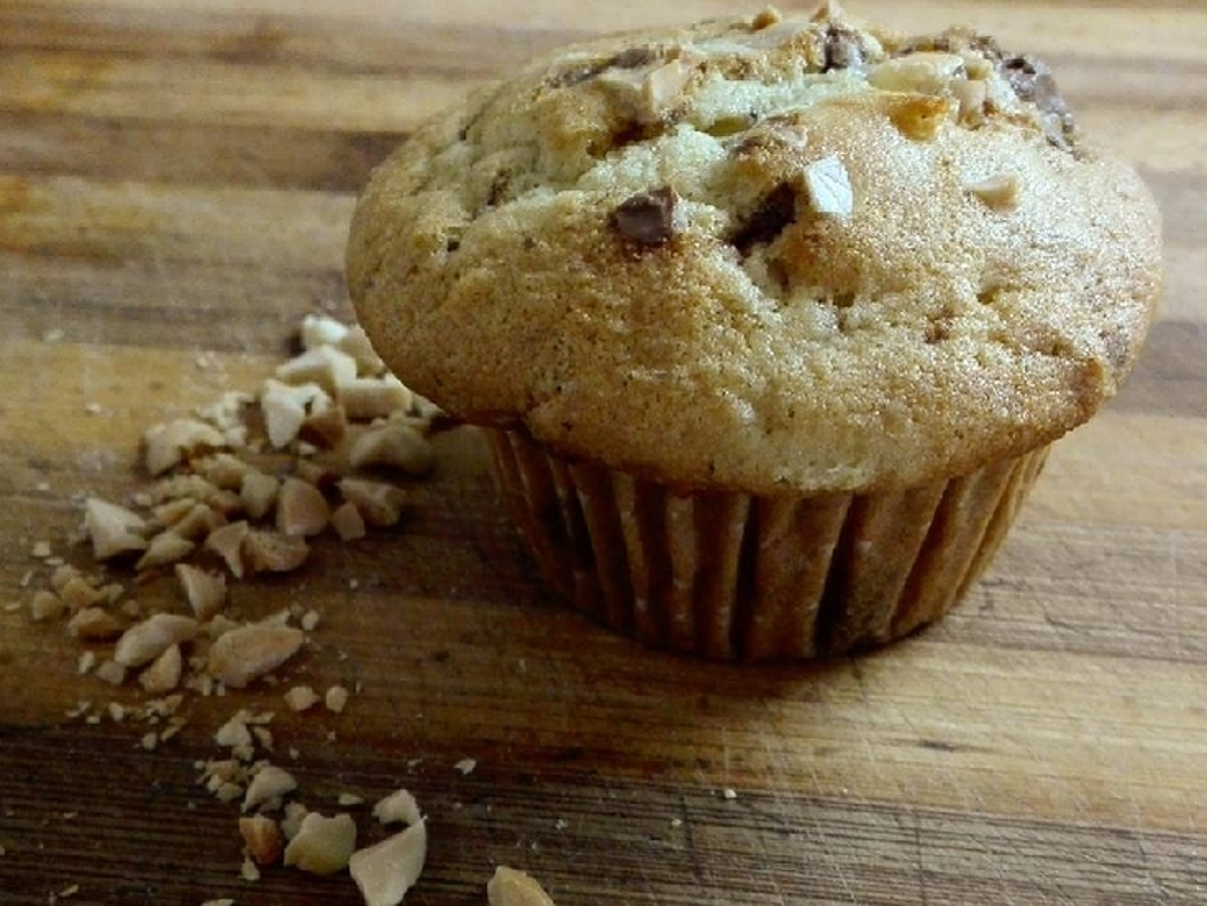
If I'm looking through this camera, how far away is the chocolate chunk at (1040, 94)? About 256 millimeters.
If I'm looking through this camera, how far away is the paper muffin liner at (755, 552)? About 244 millimeters.
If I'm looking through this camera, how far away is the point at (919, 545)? About 248 millimeters.
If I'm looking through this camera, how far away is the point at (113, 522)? About 265 millimeters.
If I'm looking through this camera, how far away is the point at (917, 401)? About 224 millimeters.
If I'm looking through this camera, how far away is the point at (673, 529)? About 241 millimeters.
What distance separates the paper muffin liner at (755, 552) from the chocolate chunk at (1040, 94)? About 68 millimeters.
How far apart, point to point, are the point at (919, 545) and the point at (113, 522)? About 104 millimeters.
